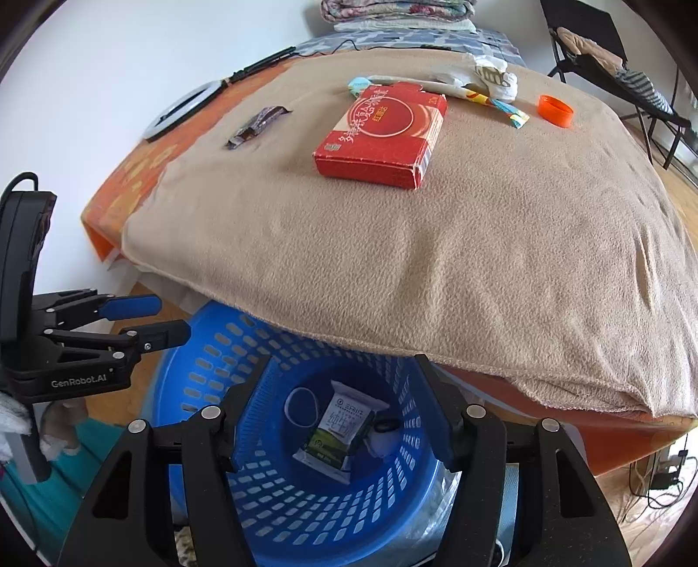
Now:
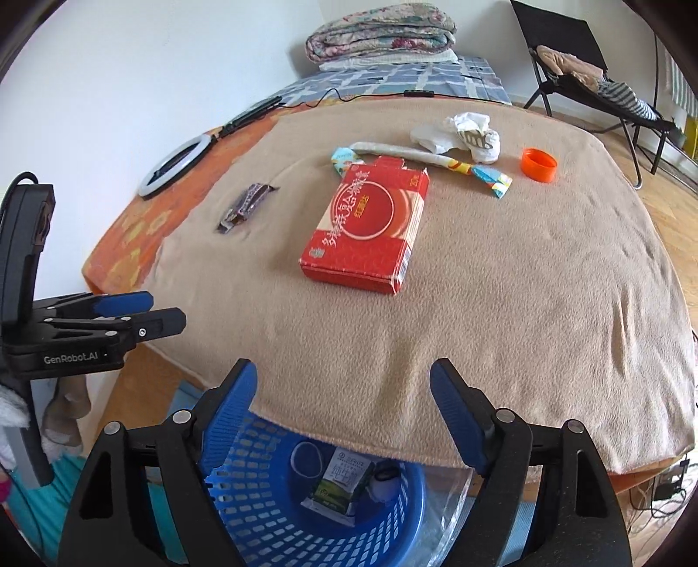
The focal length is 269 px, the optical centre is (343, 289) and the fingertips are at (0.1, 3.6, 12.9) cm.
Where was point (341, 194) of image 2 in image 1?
[359, 105]
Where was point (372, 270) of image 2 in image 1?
[392, 159]
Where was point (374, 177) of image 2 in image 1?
[392, 94]
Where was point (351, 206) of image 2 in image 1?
[370, 113]
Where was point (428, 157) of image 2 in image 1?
[446, 88]
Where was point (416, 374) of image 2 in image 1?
[442, 263]
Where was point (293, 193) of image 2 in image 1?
[307, 114]
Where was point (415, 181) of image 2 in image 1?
[435, 100]
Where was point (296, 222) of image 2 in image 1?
[310, 133]
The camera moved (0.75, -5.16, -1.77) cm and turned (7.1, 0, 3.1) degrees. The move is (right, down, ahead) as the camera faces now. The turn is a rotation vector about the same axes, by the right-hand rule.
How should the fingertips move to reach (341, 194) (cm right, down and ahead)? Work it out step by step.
In image 1: (359, 105)
Lens distortion: too large to triangulate
Depth by eye: about 23.3 cm
Right of the camera: about -0.2 cm
Down from the camera: about -8.7 cm
Offset = (right, down, depth) - fingertips = (-0.2, -8.7, 23.3) - (0.1, 3.6, 12.9) = (-0.3, -12.3, 10.4) cm
Between the fingers? no
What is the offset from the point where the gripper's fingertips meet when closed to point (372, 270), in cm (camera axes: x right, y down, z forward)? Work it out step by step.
In image 1: (392, 159)
Lens distortion: too large to triangulate
Depth by eye: about 18.2 cm
Right of the camera = (x - centre x) * depth / focal length = (372 - 343) * 18.2 / 269 = 2.0 cm
Down from the camera = (y - centre y) * depth / focal length = (270 - 289) * 18.2 / 269 = -1.3 cm
Offset = (right, down, depth) - fingertips = (2.0, -1.3, 18.2) - (0.1, 3.6, 12.9) = (1.9, -4.9, 5.3) cm
Between the fingers? no
